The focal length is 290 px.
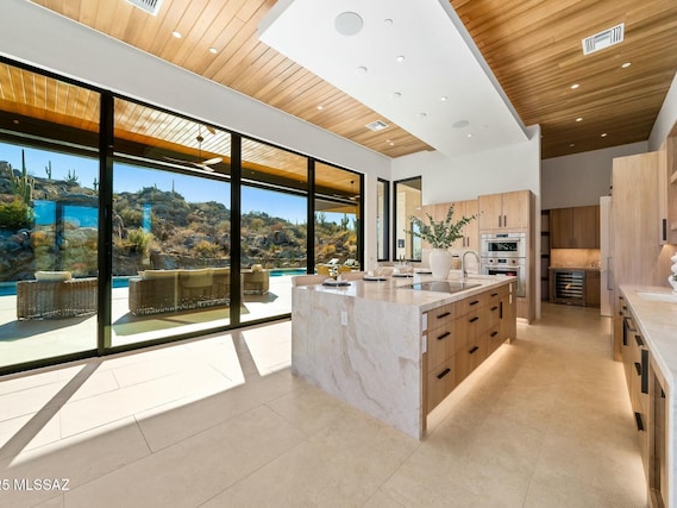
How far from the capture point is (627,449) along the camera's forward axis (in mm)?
1719

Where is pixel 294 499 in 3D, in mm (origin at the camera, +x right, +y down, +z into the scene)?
(-212, 1199, 1425)

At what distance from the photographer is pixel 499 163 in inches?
217

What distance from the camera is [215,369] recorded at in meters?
3.00

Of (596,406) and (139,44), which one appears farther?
(139,44)

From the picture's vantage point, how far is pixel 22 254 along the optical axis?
2925 millimetres

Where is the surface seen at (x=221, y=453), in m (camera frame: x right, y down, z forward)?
(-0.69, 1.20, 1.76)

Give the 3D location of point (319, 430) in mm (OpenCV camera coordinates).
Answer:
(-123, 1185, 1955)

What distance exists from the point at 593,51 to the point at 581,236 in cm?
439

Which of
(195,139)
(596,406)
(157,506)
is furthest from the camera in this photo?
(195,139)

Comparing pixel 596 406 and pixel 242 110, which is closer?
pixel 596 406

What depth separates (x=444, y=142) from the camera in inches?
205

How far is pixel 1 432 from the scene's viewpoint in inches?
78.1

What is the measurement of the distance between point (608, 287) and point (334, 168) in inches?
211

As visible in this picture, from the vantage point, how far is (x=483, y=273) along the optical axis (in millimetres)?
5276

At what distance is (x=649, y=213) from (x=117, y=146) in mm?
5955

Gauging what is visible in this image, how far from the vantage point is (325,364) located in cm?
245

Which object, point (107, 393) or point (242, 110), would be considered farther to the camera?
point (242, 110)

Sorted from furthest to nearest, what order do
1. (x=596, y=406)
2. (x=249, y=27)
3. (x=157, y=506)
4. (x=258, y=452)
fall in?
(x=249, y=27)
(x=596, y=406)
(x=258, y=452)
(x=157, y=506)

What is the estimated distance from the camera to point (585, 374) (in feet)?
9.13

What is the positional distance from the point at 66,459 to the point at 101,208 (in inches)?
98.7

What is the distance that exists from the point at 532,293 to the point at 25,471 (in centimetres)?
610

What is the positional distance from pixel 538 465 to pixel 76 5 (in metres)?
5.17
